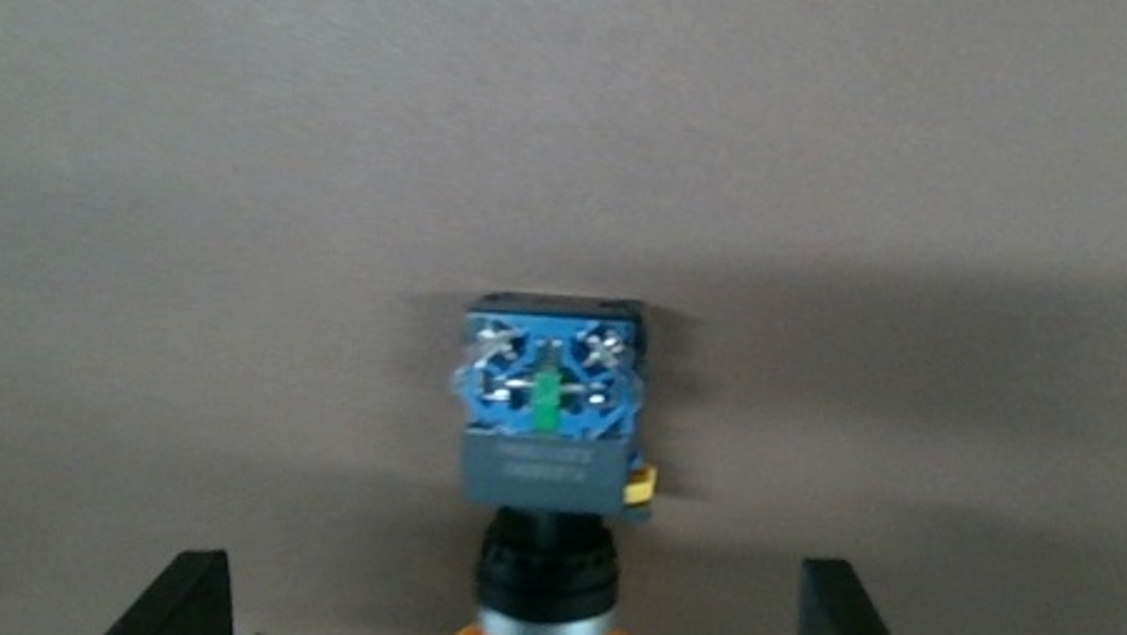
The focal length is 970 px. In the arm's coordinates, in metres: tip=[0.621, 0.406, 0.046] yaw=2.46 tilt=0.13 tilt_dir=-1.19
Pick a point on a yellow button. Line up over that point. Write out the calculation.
Yellow button: pixel (543, 486)
Where the gripper would land: (548, 523)
Gap right in the picture ≈ -0.001 m
Gap up in the picture ≈ 0.009 m
Picture right, in the arm's axes = (cos(yaw), sin(yaw)) = (cos(2.46), sin(2.46)) = (-0.777, 0.630)
Picture up, in the arm's axes = (-sin(yaw), cos(yaw)) = (-0.630, -0.777)
Move = gap right × picture right + gap up × picture up = -0.001 × (-0.777, 0.630) + 0.009 × (-0.630, -0.777) = (-0.005, -0.008) m
New position = tip + move = (0.621, 0.406) + (-0.005, -0.008) = (0.616, 0.398) m
Distance to move = √((-0.005)² + (-0.008)²) = 0.009 m
Lined up before the move (within 0.02 m)? 0.009 < 0.02, so yes
